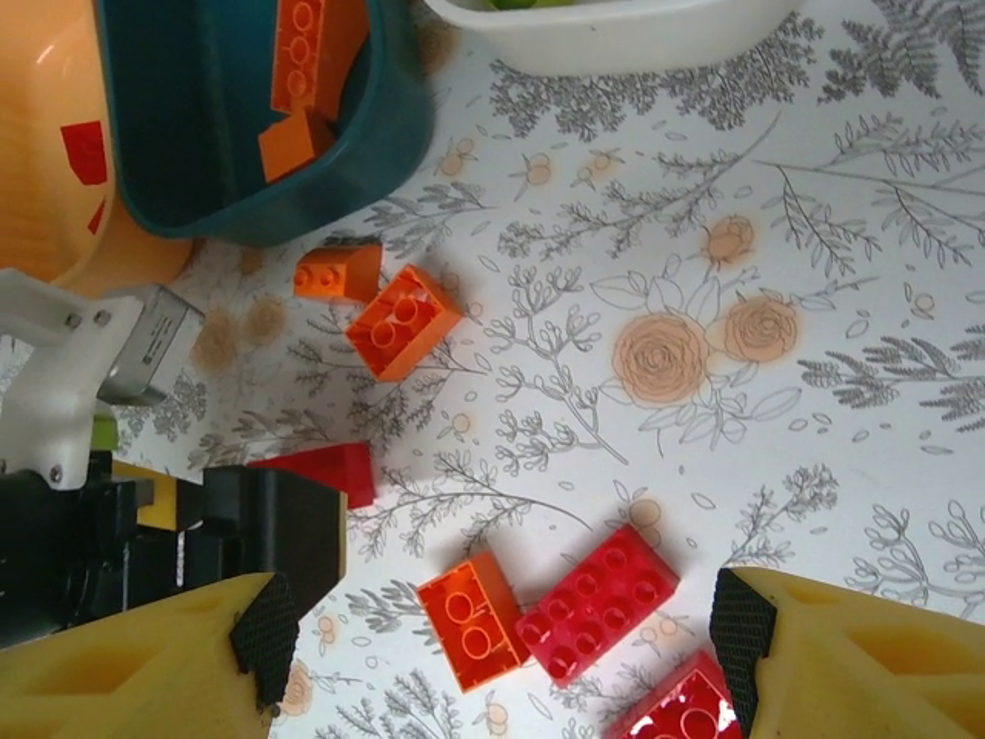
- how far up or down should you move the gripper, in its own frame, to line up on the small orange plastic brick at pixel (470,604)?
A: 129 millimeters up
B: 129 millimeters down
- B
- How far past the fingertips, in the pointing direction, is the small orange plastic brick at pixel (470,604)?
A: 181 millimeters
B: 122 millimeters
- B
- If the hand keeps moving straight where it points, how far until the fingertips are level with the red plastic brick at pixel (624,581)?
A: 108 millimeters
B: 166 millimeters
- A
- Is the red plastic brick at pixel (624,581) positioned to the left or right of the gripper in this frame?
A: right
B: left
- A
- Which direction, left or right, aligns the end effector with the small orange plastic brick at pixel (470,604)?
A: right
B: left
- B
